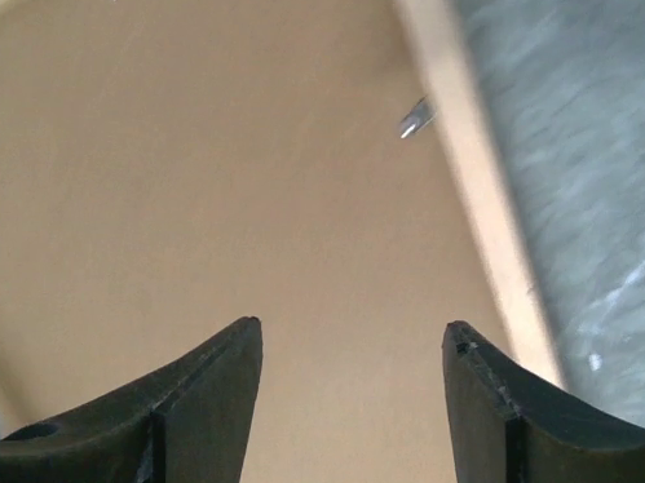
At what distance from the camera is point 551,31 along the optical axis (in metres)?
0.204

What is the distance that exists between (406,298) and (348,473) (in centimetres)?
10.9

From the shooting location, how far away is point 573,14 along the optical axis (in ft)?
0.656

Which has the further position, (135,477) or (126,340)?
(126,340)

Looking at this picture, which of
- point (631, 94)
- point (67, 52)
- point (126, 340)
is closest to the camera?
point (631, 94)

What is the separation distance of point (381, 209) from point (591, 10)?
109mm

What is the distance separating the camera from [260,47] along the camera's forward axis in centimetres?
23.5

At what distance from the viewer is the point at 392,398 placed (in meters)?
0.267

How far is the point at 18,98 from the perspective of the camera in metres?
0.283

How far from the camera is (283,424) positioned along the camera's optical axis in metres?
0.295

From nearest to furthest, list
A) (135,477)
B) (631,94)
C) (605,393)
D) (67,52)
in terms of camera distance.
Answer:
1. (135,477)
2. (631,94)
3. (605,393)
4. (67,52)

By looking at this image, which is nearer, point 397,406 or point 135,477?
point 135,477

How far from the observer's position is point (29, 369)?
13.77 inches

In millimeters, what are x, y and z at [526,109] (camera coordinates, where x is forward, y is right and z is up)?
(215, 81, 52)

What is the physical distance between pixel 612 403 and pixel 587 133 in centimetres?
12.4

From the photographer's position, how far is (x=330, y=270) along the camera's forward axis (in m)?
0.256

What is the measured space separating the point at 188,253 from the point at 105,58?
0.094 meters

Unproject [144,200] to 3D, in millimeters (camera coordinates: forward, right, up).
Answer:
(277, -84, 19)

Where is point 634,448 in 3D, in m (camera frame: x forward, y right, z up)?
(0.039, 0.023, -0.016)

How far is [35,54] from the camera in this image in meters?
0.271

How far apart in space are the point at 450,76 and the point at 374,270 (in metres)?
0.090

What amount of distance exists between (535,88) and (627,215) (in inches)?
2.47

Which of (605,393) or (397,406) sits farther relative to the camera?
(397,406)
